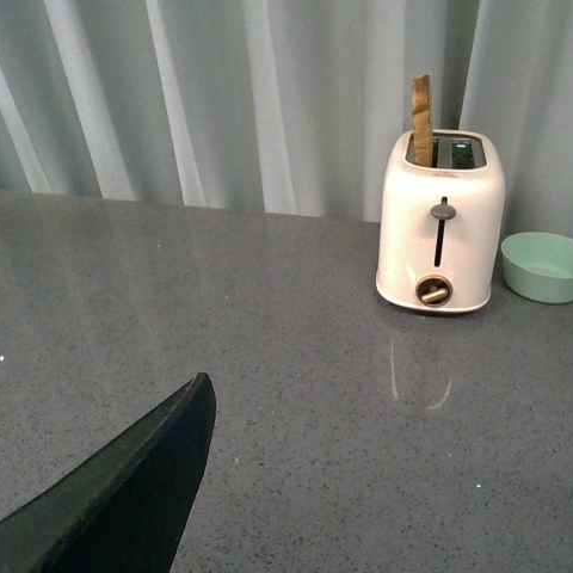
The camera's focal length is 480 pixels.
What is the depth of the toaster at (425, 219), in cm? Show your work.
True size ≈ 12.2 cm
Endpoints: (381, 216), (499, 225)
Size in pixels = √((499 - 381)² + (225 - 216)²) = 118 px
Distance = focal length · true size / size in pixels = 480 · 12.2 / 118 = 49.6 cm
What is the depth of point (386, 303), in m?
0.574
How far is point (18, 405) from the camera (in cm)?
42.7
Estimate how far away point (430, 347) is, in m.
0.503
